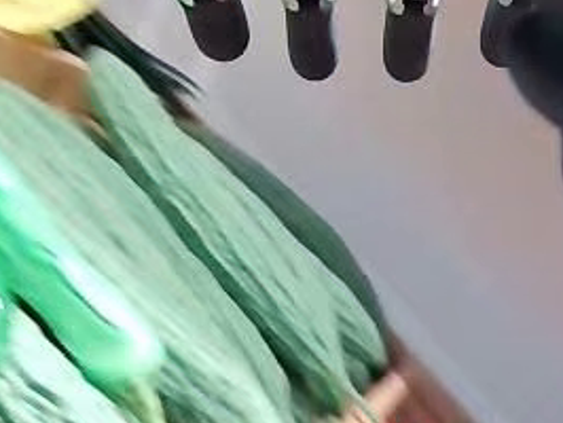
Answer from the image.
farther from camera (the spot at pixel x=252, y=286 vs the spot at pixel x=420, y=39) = the spot at pixel x=252, y=286
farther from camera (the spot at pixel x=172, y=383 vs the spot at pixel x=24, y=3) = the spot at pixel x=24, y=3
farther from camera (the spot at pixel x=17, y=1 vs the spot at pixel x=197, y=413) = the spot at pixel x=17, y=1
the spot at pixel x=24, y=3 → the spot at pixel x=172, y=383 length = 326 millimetres
